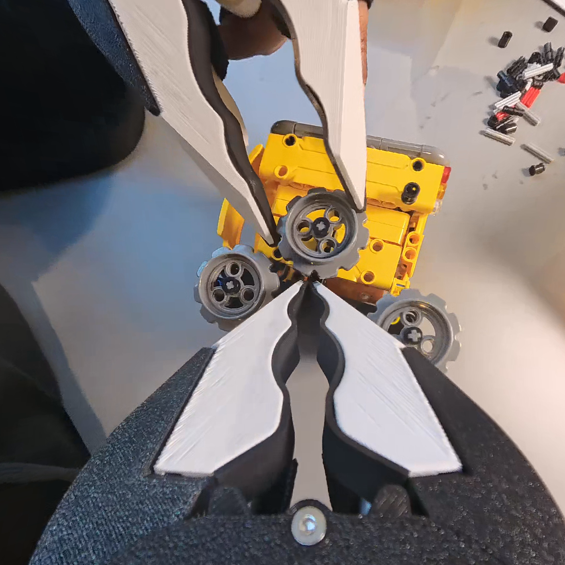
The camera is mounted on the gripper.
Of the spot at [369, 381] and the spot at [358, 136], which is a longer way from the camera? The spot at [358, 136]
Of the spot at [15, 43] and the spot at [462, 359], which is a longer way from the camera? The spot at [15, 43]
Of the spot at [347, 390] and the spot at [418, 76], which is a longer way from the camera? The spot at [418, 76]
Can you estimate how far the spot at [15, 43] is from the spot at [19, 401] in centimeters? 26.0 centimeters
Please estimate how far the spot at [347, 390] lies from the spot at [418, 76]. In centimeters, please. 30.3 centimeters
